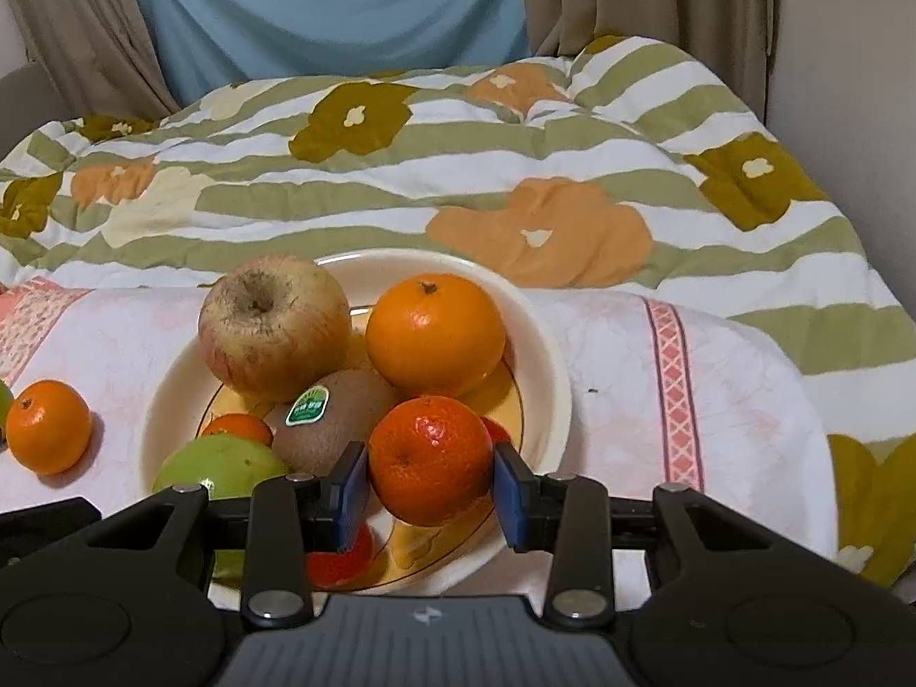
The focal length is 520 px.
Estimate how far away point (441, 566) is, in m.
0.17
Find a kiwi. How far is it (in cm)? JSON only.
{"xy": [358, 397], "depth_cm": 20.2}
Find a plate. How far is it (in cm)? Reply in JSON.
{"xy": [528, 394], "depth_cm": 22.5}
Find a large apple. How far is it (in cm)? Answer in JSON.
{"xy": [273, 322], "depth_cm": 21.5}
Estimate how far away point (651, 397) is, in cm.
22.7
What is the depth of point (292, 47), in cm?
132.6
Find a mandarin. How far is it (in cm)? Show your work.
Pixel: (435, 335)
Opposite edges: (365, 334), (505, 334)
Size in pixels = 505 − 365 = 140 px
Physical size ≈ 6.3 cm
Depth = focal length × physical size ÷ size in pixels = 520 × 6.3 ÷ 140 = 23.4 cm
